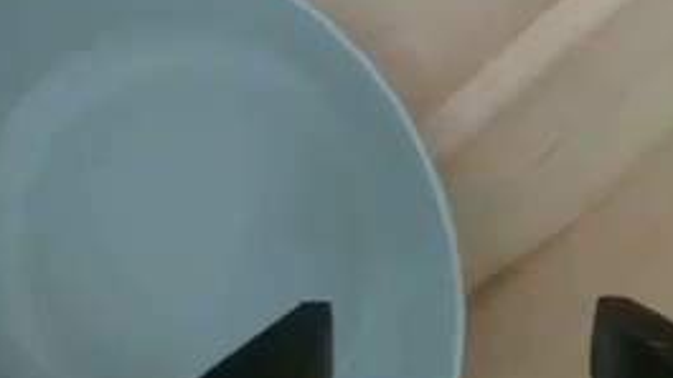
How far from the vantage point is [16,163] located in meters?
0.222

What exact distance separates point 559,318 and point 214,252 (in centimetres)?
9.1

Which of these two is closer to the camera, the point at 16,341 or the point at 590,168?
the point at 590,168

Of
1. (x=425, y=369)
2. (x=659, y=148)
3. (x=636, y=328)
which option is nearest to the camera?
(x=636, y=328)

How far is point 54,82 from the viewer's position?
217 millimetres

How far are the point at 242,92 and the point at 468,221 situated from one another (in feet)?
0.218

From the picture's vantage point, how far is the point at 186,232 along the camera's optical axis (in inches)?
8.58

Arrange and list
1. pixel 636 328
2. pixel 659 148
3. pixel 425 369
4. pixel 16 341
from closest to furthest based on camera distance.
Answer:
pixel 636 328
pixel 425 369
pixel 659 148
pixel 16 341

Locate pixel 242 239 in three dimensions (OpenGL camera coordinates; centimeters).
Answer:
(-2.4, -1.3, -21.6)

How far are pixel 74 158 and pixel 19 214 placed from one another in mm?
22

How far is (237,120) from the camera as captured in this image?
0.699ft

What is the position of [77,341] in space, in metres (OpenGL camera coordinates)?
(-0.069, -0.041, -0.224)

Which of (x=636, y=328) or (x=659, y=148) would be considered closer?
(x=636, y=328)

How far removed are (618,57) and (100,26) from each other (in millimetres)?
128

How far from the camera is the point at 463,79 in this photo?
0.205 meters

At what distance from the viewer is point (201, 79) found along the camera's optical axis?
0.213 metres

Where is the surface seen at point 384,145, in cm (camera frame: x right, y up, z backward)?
(1.2, 1.0, -19.8)

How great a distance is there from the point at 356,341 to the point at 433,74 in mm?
70

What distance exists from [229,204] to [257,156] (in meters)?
0.015

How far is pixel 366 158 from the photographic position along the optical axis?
0.676 feet

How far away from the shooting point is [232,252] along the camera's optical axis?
21.6cm

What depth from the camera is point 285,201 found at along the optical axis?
8.38 inches
